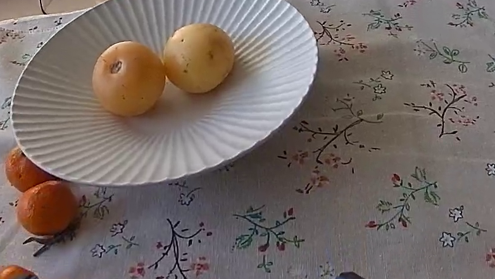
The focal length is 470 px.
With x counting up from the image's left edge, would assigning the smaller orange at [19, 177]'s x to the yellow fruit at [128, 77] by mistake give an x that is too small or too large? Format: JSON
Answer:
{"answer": "too small"}
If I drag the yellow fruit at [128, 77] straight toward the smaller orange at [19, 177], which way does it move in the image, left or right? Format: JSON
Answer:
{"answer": "left"}
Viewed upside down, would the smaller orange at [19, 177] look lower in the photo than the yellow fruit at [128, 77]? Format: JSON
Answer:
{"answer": "no"}
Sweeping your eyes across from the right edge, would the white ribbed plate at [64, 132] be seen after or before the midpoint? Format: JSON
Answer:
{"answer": "after"}
